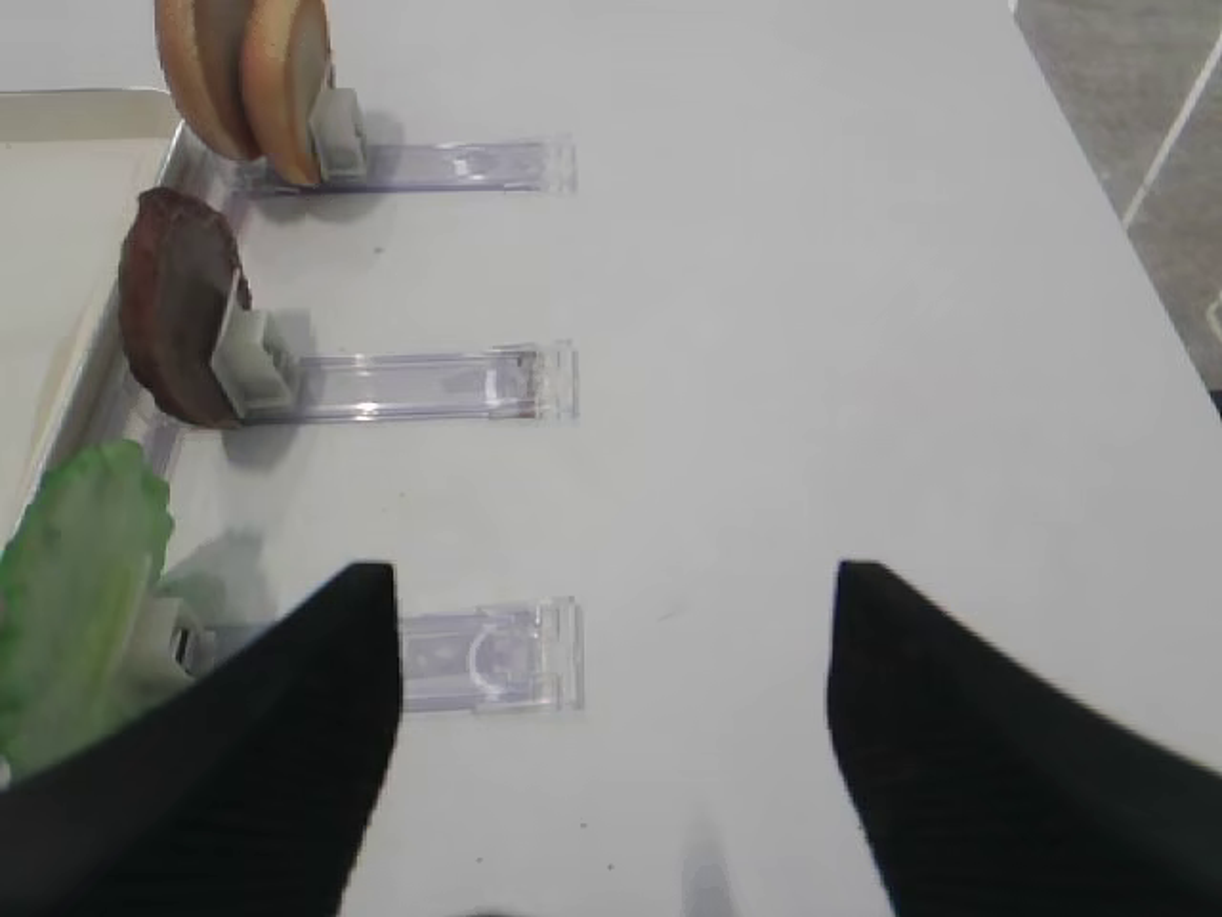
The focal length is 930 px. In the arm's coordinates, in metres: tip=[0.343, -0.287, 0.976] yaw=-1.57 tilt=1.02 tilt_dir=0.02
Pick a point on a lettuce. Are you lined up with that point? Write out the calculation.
Lettuce: pixel (77, 595)
Where the gripper would land if lowered vertically: (625, 907)
Gap right in the image ≈ -0.151 m
Gap up in the image ≈ 0.066 m
Image right, in the arm's axes = (cos(yaw), sin(yaw)) = (cos(-1.57), sin(-1.57)) = (0.001, -1.000)
Image up, in the arm's axes = (-sin(yaw), cos(yaw)) = (1.000, 0.001)
Move = gap right · image right + gap up · image up = -0.151 · (0.001, -1.000) + 0.066 · (1.000, 0.001) = (0.066, 0.151) m
Goal = tip + move = (0.343, -0.287) + (0.066, 0.151) = (0.409, -0.136) m
Length of the move = √(0.066² + 0.151²) = 0.165 m
Lined up (within 0.02 m)? 0.165 ≥ 0.02, so no
